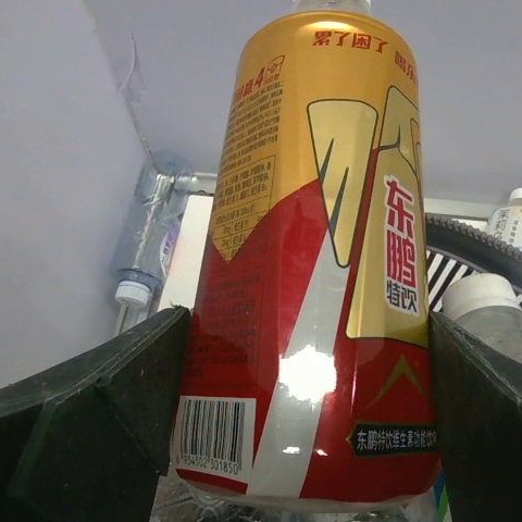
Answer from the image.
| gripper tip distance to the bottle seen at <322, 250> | 4cm |
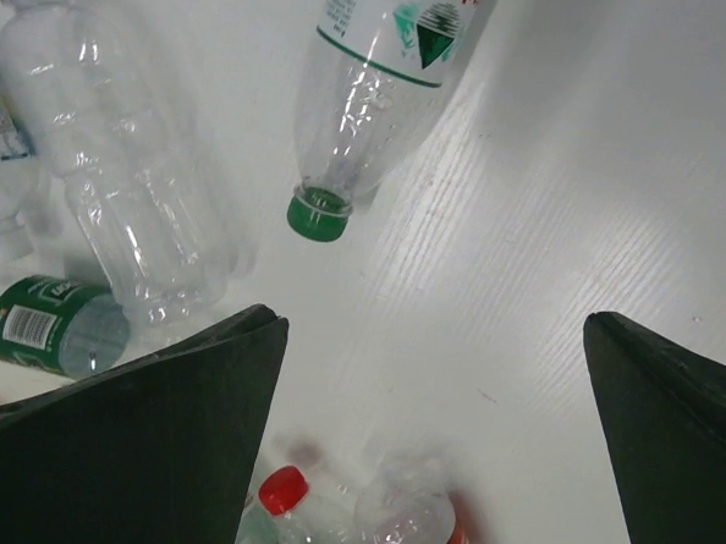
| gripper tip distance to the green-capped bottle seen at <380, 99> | 12cm |
